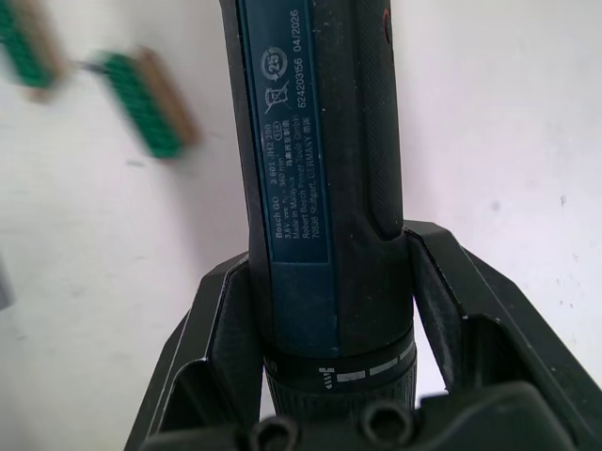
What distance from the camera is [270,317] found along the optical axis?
0.080 m

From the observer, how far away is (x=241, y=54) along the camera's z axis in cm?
6.9

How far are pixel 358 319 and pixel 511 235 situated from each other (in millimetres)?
84

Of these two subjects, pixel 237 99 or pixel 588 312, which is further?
pixel 588 312

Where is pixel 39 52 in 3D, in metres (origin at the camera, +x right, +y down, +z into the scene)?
(-0.115, -0.075, 0.159)

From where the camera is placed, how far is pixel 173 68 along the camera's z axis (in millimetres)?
144

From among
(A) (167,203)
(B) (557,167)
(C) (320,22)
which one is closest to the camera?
(C) (320,22)

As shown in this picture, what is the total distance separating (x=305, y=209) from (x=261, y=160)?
1.3cm

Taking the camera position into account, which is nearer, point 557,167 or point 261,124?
point 261,124

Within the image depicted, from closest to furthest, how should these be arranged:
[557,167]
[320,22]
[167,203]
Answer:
[320,22] < [557,167] < [167,203]

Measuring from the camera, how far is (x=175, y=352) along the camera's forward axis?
64 millimetres

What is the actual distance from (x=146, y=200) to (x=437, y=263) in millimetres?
138

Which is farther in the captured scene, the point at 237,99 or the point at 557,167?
the point at 557,167

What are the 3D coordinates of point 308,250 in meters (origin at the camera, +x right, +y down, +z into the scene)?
(0.002, 0.005, 0.073)

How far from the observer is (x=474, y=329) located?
0.061 meters

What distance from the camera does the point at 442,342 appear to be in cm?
7.0

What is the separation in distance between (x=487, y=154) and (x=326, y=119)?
8.1cm

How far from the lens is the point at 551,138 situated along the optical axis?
117 millimetres

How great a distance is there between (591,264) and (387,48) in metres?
0.110

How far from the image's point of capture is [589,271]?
0.411 feet

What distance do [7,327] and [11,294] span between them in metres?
0.026

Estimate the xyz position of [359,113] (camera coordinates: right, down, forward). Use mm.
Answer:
(11, -20, 68)

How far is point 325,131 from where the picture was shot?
6.8 cm
